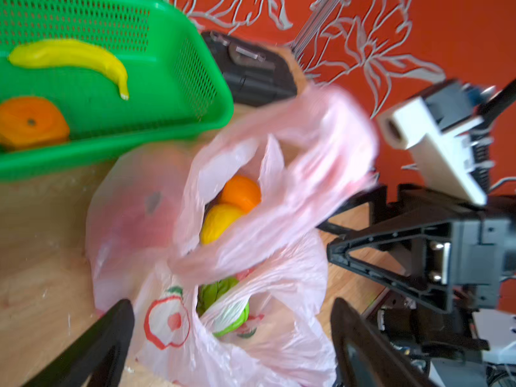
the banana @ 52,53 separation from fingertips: 433 mm.
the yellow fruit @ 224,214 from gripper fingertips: 216 mm.
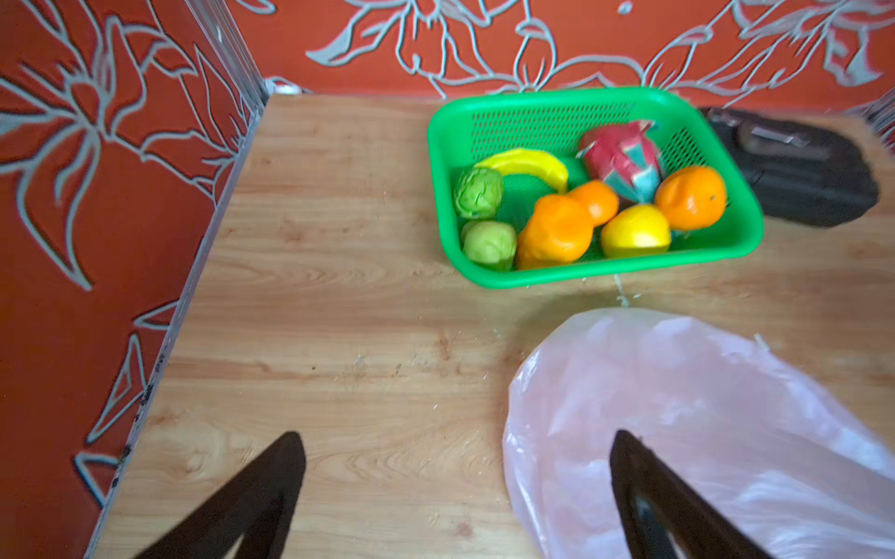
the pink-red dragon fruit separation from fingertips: 446 mm.
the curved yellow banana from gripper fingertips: 445 mm.
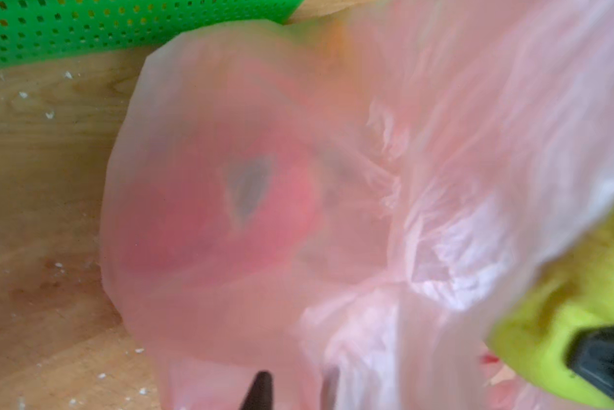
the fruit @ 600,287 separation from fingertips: 103 mm.
